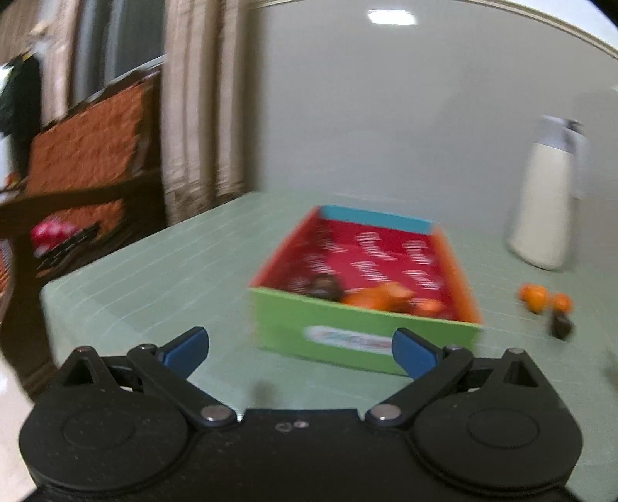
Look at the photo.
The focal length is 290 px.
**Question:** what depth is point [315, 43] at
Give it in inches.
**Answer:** 22

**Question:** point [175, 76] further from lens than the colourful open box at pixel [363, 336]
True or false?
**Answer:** True

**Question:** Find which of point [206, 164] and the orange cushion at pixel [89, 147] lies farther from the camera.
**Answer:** orange cushion at pixel [89, 147]

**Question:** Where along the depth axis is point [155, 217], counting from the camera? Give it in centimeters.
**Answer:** 75

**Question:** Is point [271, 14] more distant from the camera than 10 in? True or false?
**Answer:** True

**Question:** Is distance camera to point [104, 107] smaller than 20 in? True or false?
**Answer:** False

